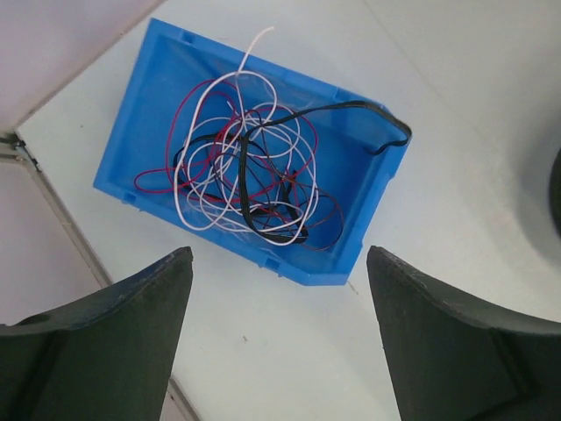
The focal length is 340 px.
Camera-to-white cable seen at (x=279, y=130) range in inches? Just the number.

14.7

